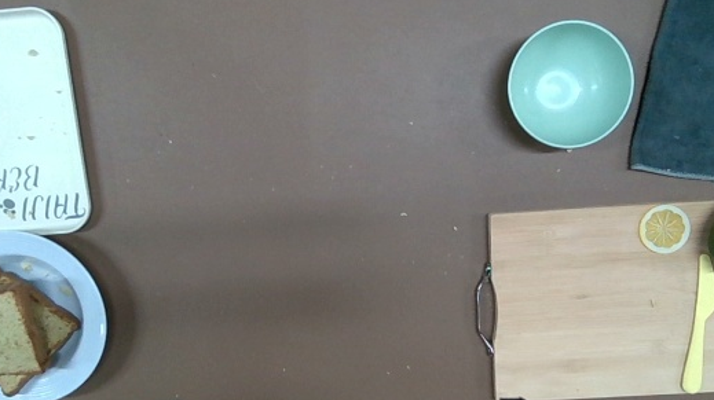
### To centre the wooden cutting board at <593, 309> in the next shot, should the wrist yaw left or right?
right

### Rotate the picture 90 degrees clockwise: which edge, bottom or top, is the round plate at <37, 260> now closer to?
top

